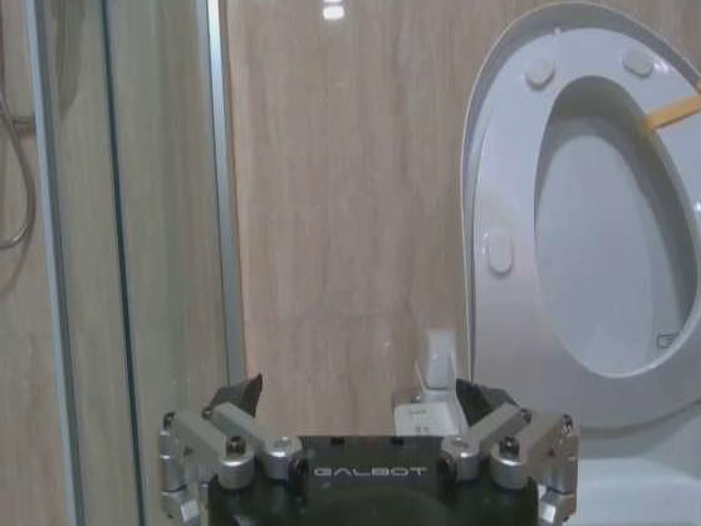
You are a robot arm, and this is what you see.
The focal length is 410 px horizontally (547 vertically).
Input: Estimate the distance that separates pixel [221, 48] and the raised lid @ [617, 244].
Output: Approx. 73.4 centimetres.
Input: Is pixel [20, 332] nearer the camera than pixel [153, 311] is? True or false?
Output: False.
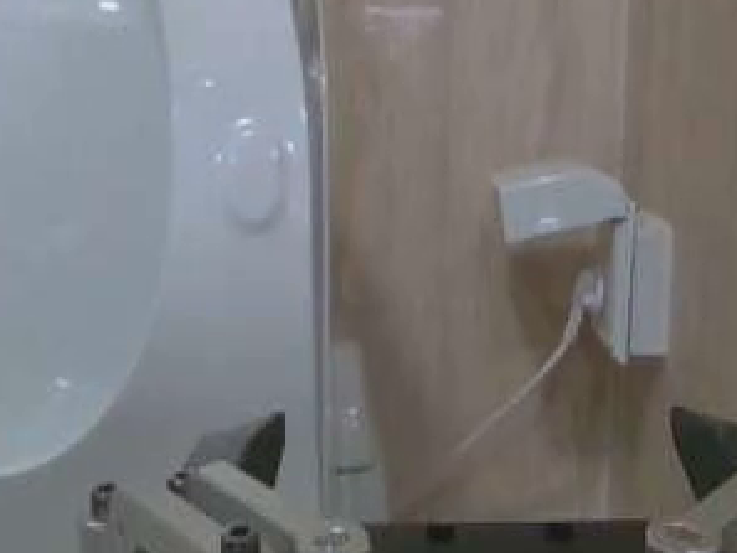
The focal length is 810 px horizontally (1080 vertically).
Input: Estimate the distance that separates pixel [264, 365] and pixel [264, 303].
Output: Approx. 2.5 centimetres.
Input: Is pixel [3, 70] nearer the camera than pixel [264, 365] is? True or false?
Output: False.
